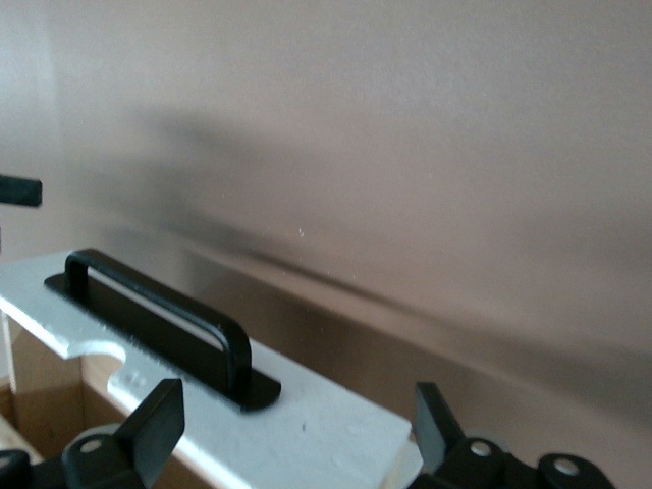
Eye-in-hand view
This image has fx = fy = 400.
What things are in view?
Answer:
A black handle on a white panel, some bare wood, black gripper parts, a dark bar at the left edge and a shiny brownish-grey surface behind.
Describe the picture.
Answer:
A robot's black gripper fingers are near a white-topped wooden piece with a black handle, in front of a smooth, slightly reflective brownish-grey surface.
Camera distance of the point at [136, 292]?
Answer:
~22.9 centimetres
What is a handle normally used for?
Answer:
It is used for gripping something so it can be pulled, opened or lifted.
